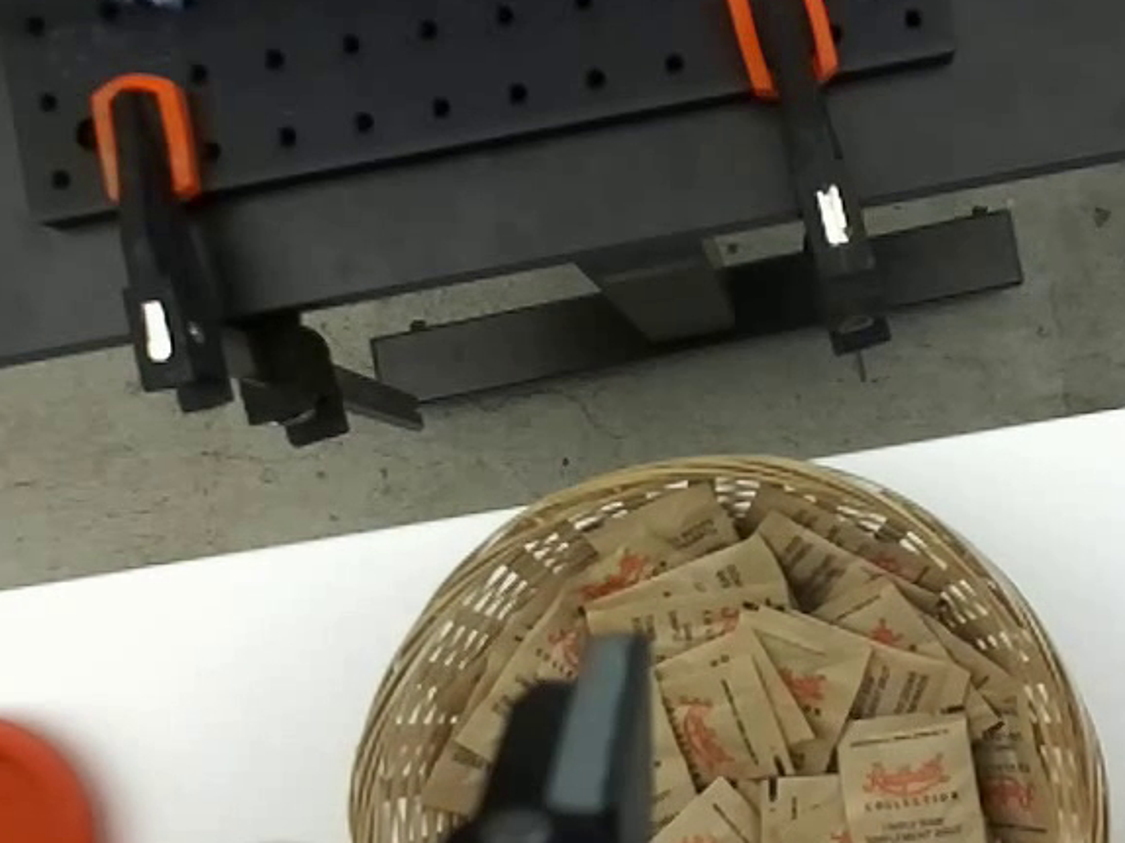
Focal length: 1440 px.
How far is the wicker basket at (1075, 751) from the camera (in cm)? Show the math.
Physical size ≈ 21.8 cm
Opposite edges: (409, 630), (1105, 796)
Apparent size = √((1105 − 409)² + (796 − 630)²) = 716 px
Depth = focal length × physical size / apparent size = 1440 × 21.8 / 716 = 43.8 cm
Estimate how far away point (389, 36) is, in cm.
46.7
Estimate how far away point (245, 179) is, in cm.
46.7
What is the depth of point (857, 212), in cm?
45.1
